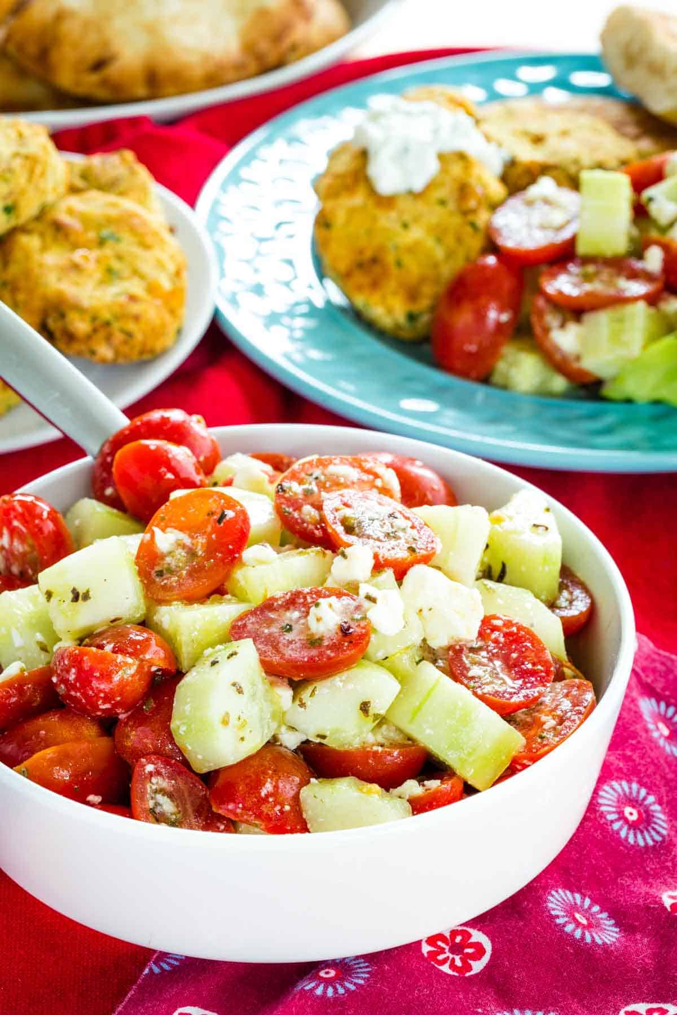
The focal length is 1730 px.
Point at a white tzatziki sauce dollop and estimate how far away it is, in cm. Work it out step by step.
Location: (418, 142)
Endpoints: (353, 140), (505, 152)
Apparent size = sqrt((505 - 353)^2 + (152 - 140)^2) = 152 px
Physical size ≈ 5.1 cm
Depth = focal length * physical size / apparent size = 1730 * 5.1 / 152 = 58.0 cm
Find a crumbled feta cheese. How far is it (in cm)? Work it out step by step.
Location: (442, 606)
Endpoints: (406, 573), (475, 636)
Apparent size = sqrt((475 - 406)^2 + (636 - 573)^2) = 93 px
Physical size ≈ 1.9 cm
Depth = focal length * physical size / apparent size = 1730 * 1.9 / 93 = 35.3 cm
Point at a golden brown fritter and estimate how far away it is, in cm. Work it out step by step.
Location: (402, 237)
Endpoints: (329, 275), (500, 182)
Apparent size = sqrt((500 - 329)^2 + (275 - 182)^2) = 195 px
Physical size ≈ 6.5 cm
Depth = focal length * physical size / apparent size = 1730 * 6.5 / 195 = 57.7 cm
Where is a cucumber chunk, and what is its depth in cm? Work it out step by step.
Location: (454, 726)
Endpoints: (402, 683), (505, 767)
Apparent size = sqrt((505 - 402)^2 + (767 - 683)^2) = 133 px
Physical size ≈ 2.7 cm
Depth = focal length * physical size / apparent size = 1730 * 2.7 / 133 = 35.1 cm
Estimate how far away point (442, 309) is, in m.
0.562
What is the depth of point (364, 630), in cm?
34.5
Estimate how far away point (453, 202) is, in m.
0.576
